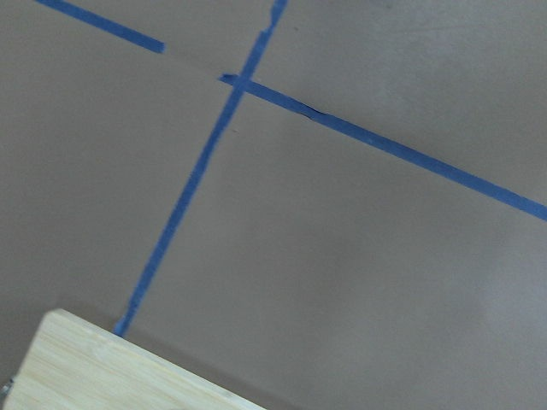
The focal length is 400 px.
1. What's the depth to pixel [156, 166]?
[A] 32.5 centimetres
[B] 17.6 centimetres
[A]
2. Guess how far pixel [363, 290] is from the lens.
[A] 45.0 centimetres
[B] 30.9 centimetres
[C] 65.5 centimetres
[B]
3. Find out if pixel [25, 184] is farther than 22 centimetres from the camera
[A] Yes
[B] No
[A]
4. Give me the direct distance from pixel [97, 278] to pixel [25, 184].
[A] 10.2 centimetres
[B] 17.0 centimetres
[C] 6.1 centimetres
[A]
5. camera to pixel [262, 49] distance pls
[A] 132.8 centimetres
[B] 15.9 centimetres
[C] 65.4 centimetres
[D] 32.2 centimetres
[D]
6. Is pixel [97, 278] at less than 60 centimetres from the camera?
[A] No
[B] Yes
[B]
